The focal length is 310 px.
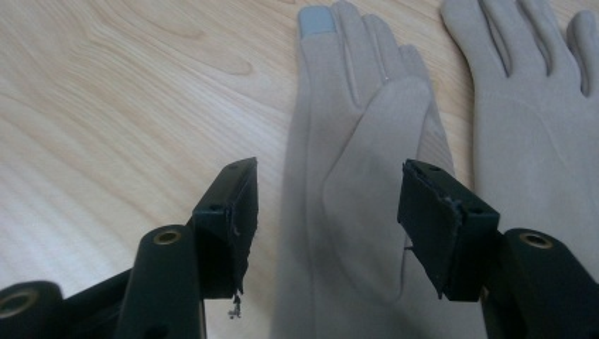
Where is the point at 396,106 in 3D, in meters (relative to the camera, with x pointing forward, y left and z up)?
(0.154, -0.049, 0.031)

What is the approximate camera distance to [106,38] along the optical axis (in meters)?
0.186

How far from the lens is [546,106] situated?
16.0 cm

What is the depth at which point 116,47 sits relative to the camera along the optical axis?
0.604 feet

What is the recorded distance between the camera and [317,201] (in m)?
0.138

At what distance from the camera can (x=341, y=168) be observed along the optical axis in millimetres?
142

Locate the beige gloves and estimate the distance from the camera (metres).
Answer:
[353, 161], 0.142 metres

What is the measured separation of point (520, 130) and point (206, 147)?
0.533ft

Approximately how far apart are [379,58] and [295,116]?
0.059 m

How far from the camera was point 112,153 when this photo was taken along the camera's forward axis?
15.6 cm

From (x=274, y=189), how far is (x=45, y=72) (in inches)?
5.90

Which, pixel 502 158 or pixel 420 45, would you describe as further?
pixel 420 45

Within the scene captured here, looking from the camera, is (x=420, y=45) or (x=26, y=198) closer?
(x=26, y=198)

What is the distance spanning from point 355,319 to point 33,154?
0.565 ft

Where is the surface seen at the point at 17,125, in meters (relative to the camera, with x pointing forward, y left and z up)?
(0.160, 0.148, 0.023)

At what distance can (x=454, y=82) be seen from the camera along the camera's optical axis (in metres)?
0.188

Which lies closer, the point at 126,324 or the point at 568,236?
the point at 126,324

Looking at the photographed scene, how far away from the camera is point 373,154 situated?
0.469ft
